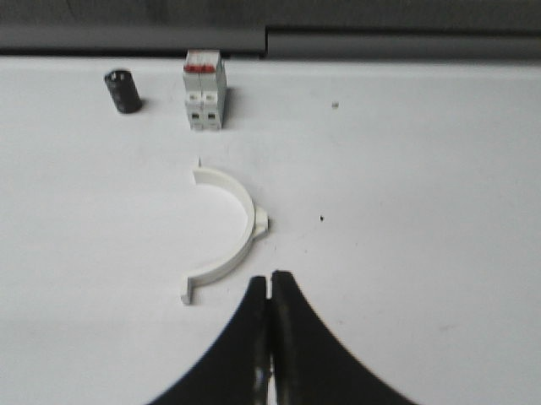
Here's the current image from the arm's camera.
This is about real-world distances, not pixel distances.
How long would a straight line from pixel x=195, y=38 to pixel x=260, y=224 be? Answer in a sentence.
I get 27.7cm.
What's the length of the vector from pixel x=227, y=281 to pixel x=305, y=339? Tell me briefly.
Close to 28.6cm.
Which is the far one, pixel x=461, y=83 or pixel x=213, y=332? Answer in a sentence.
It's pixel x=461, y=83.
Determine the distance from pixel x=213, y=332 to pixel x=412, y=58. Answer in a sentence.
It's about 42.0cm.
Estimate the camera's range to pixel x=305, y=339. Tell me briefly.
Depth: 8.0cm.
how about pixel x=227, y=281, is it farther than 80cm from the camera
no
